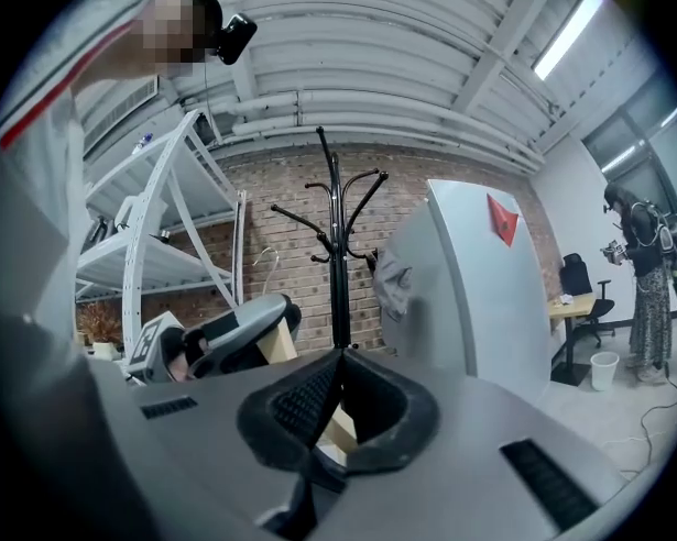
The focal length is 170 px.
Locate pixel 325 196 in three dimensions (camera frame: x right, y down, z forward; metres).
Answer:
(-0.092, -0.514, 1.097)

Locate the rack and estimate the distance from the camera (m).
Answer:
(337, 265), 0.473 m

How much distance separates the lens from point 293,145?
120.4cm

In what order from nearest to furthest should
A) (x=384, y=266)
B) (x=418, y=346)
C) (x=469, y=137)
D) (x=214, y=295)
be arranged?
(x=384, y=266) → (x=418, y=346) → (x=214, y=295) → (x=469, y=137)

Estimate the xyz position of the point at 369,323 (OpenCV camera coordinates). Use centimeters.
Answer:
(17.9, 31.1, 93.6)

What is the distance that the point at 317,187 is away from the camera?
1.111m

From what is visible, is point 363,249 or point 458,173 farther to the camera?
point 458,173

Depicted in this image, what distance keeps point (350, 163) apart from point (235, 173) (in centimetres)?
92.7

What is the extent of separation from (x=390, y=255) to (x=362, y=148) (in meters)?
1.287

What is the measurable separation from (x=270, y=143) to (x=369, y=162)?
2.882ft

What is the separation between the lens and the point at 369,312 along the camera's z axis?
951 mm

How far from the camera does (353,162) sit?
1.197 meters

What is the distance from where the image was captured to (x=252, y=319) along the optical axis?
13.2cm

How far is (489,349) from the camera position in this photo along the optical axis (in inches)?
12.98

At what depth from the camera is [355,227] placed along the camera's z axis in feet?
3.463

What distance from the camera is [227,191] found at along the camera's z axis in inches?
33.67

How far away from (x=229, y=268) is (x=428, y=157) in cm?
194.6
